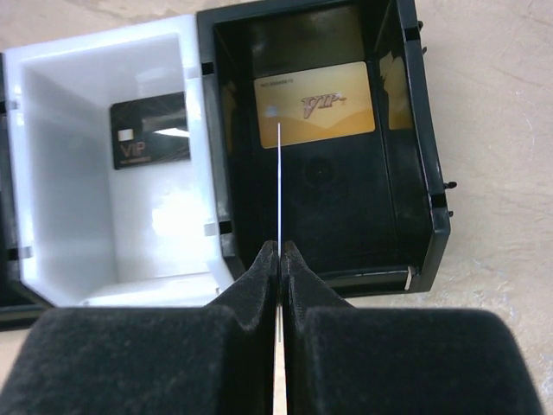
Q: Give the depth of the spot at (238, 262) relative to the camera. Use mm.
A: approx. 187 mm
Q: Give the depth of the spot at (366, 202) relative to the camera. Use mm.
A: approx. 249 mm
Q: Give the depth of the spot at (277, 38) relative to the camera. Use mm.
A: approx. 215 mm
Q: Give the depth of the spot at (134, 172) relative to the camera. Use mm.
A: approx. 269 mm
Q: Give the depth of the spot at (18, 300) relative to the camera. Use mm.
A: approx. 235 mm
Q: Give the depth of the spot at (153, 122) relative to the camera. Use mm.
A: approx. 266 mm
